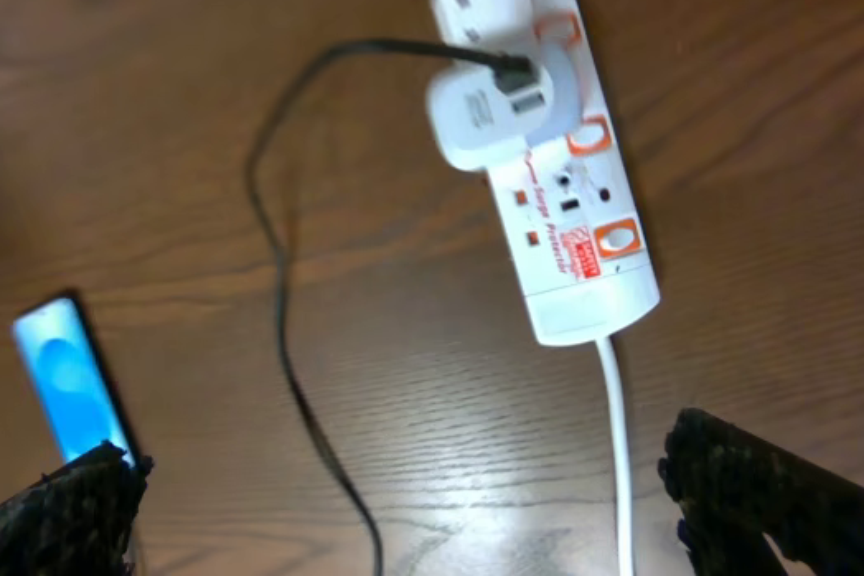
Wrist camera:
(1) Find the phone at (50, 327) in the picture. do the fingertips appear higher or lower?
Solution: lower
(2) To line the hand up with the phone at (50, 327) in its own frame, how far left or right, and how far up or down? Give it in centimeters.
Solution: left 26.6 centimeters / down 14.4 centimeters
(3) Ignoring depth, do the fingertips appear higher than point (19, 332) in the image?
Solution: no
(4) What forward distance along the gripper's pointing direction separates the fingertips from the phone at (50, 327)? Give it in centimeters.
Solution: approximately 29.9 centimeters
